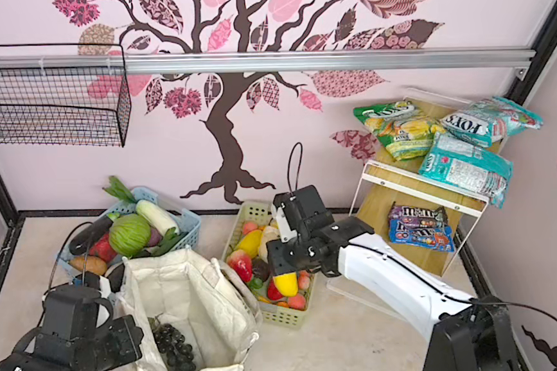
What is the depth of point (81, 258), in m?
1.066
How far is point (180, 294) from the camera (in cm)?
92.8
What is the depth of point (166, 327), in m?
0.970
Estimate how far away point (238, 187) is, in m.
1.229
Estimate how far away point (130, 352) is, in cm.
66.3
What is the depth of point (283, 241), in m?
0.850
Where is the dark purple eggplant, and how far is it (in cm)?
(79, 244), 104.6 cm
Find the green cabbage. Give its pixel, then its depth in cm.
(130, 232), 103.7 cm
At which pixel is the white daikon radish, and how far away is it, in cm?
(162, 221), 114.4 cm
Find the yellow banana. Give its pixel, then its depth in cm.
(249, 244), 110.3 cm
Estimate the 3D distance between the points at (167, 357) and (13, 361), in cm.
46.1
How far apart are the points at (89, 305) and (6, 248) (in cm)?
75.7
